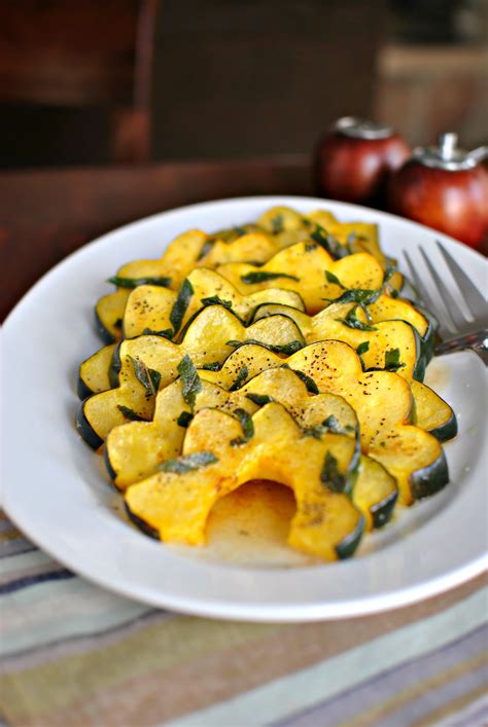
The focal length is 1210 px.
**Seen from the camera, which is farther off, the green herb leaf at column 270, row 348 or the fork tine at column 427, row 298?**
the fork tine

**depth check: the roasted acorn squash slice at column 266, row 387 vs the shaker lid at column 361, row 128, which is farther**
the shaker lid

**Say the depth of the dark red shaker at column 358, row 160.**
74.9cm

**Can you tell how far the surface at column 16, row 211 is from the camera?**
72.7cm

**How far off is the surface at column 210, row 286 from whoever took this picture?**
59.8cm

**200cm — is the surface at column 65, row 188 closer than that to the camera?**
yes

